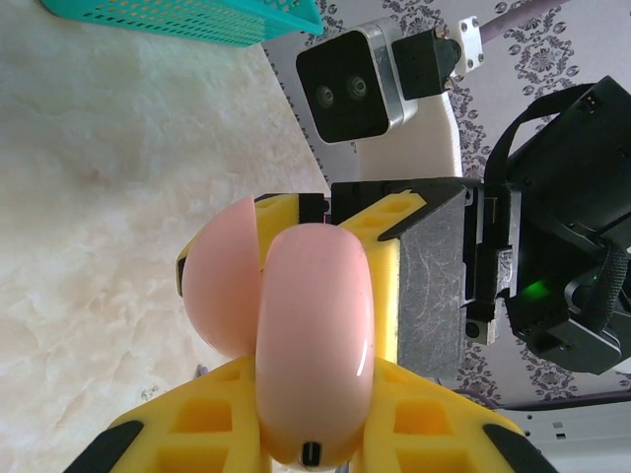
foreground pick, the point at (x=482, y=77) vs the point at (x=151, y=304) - The point at (x=151, y=304).
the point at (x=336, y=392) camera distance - 6 cm.
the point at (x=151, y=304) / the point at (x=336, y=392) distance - 25 cm.
